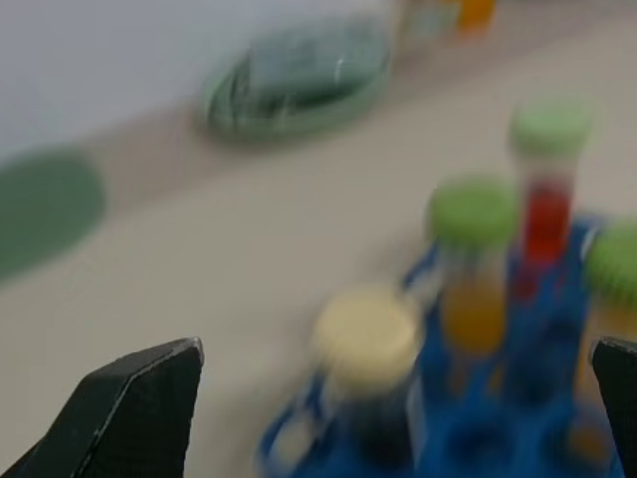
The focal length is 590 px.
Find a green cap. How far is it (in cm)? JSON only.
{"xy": [471, 209], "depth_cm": 21.5}
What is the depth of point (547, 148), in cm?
24.8
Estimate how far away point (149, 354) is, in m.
0.09
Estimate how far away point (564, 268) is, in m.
0.29
